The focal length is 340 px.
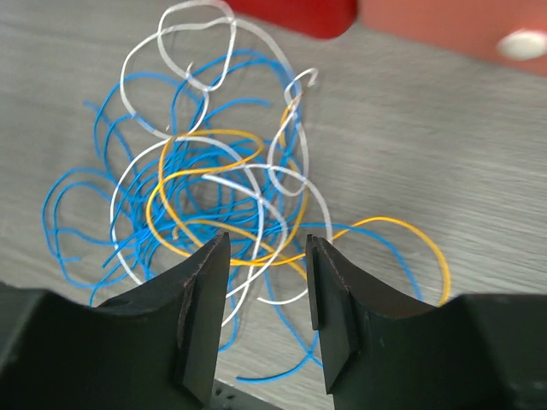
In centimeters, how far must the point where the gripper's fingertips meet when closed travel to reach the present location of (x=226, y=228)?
10.0

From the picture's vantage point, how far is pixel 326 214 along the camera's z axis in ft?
0.747

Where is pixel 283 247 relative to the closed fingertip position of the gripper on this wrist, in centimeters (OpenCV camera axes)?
(0.9, 1.1, 8.0)

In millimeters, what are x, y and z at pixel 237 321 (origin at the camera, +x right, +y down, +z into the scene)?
(-27, 85, 244)

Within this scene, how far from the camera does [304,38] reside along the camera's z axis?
9.26 inches

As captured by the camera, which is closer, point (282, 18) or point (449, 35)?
point (449, 35)

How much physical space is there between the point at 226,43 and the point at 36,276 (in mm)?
257

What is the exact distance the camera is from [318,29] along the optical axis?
220 mm

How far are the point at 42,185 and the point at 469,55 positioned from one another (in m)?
0.347

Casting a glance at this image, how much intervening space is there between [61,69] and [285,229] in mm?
242

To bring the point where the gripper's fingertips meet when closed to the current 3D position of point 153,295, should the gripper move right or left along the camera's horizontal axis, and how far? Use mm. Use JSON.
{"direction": "left", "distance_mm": 26}

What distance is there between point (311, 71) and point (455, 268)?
16.2 cm

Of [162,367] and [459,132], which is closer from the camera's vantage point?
[162,367]

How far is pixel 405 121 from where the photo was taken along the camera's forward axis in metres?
0.218

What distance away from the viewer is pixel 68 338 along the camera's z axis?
40 millimetres

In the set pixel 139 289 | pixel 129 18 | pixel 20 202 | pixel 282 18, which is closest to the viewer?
pixel 139 289

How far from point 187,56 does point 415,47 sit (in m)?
0.165

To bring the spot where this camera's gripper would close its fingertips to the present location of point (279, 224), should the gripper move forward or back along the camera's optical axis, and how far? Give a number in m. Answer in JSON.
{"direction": "forward", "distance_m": 0.085}

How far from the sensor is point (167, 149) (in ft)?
0.845

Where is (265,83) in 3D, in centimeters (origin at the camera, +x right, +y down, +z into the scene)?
(-0.7, -8.8, 24.2)

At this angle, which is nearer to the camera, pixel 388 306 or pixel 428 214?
pixel 388 306

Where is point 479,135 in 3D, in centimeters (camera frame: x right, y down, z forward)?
(12.7, -4.3, 20.7)

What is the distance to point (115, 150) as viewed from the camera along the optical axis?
0.273 m

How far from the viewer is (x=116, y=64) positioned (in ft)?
0.901

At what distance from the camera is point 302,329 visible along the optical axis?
0.762ft

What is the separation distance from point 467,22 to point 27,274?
38.0 cm

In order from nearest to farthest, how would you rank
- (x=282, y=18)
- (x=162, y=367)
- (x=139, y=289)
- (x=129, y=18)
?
(x=162, y=367)
(x=139, y=289)
(x=282, y=18)
(x=129, y=18)
